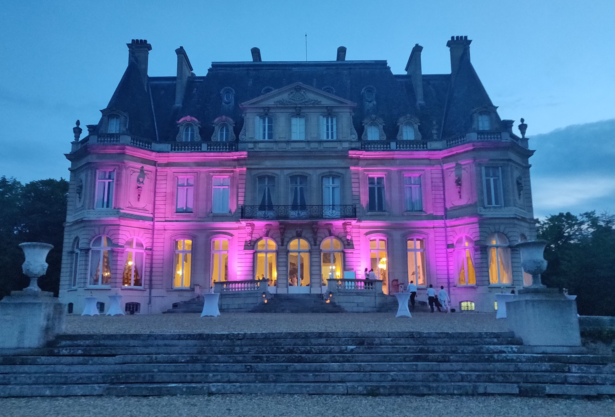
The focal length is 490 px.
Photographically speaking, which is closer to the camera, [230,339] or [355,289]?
[230,339]

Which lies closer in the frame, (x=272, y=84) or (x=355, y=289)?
(x=355, y=289)

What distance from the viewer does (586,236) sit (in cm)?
3053

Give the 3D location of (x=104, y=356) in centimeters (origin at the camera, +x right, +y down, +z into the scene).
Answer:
(-353, 257, 855)

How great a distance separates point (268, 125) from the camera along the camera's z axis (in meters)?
26.0

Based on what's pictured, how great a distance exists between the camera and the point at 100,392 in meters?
7.47

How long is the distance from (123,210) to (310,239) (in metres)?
9.08

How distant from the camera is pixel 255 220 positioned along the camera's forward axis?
2414cm

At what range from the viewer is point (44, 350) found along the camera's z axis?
28.7 feet

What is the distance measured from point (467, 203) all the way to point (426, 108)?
700 centimetres

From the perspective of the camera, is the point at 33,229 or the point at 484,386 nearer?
the point at 484,386

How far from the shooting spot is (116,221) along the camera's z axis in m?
23.0

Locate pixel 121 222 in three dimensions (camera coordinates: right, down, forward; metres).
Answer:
(-8.74, 0.64, 23.12)

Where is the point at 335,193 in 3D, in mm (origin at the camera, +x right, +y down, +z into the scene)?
(1465, -748, 25328)

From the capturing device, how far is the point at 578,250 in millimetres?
26578

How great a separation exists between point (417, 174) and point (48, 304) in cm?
1991

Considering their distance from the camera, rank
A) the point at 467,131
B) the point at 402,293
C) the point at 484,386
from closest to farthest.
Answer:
the point at 484,386, the point at 402,293, the point at 467,131

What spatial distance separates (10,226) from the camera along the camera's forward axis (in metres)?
28.2

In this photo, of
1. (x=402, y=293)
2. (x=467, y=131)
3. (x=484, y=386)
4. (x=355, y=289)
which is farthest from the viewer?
(x=467, y=131)

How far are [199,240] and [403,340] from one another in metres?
17.5

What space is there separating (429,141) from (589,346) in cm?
1671

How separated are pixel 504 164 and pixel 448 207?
3345 millimetres

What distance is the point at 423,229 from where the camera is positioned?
81.6 ft
